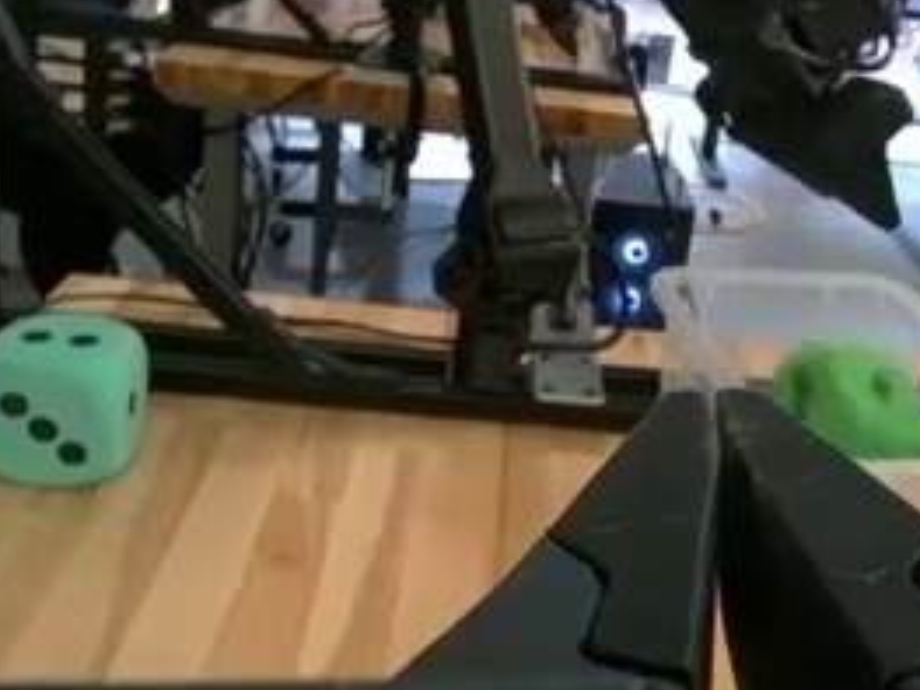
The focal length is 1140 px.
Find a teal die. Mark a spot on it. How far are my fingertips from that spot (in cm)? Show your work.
Where the fingertips would meet: at (738, 446), depth ≈ 10.9 cm
Teal die: at (61, 387), depth ≈ 65.5 cm
Forward = object depth − fingertip depth = 65.5 − 10.9 = 54.6 cm
Right of the fingertips ≈ -33.9 cm
Down from the fingertips ≈ 5.9 cm
Distance = √(forward² + right² + down²) = √(54.6² + (-33.9)² + 5.9²) = 64.5 cm
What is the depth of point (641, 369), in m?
0.89
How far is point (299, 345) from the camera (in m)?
0.81
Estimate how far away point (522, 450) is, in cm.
79.4
